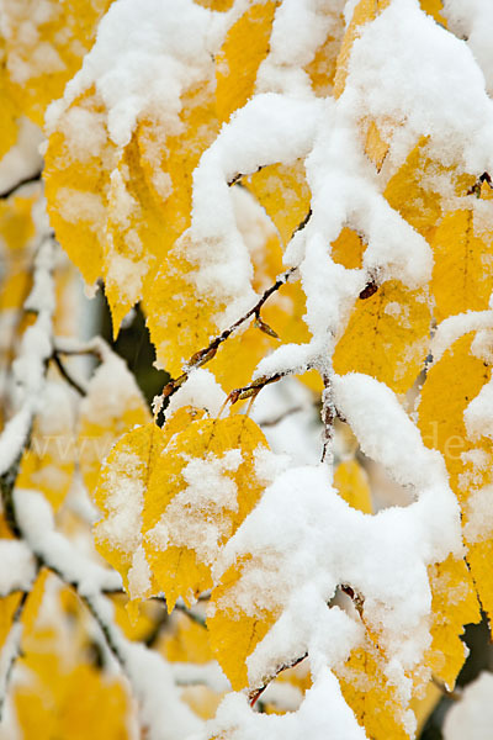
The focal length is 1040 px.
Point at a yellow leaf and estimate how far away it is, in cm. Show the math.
Pixel: (199, 312)
Opposite edges: (162, 364), (280, 263)
Span in the image = sqrt((280 - 162)^2 + (364 - 263)^2) = 155 px
Real span: about 6.8 cm
Depth = focal length * real span / span in the image = 1040 * 6.8 / 155 = 45.6 cm
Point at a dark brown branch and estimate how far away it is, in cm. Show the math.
Pixel: (224, 336)
Opposite edges: (163, 396), (296, 268)
Span in the image = sqrt((296 - 163)^2 + (396 - 268)^2) = 185 px
Real span: about 7.5 cm
Depth = focal length * real span / span in the image = 1040 * 7.5 / 185 = 42.2 cm
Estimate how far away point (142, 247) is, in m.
0.487
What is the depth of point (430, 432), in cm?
43.3
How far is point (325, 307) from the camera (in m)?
0.404
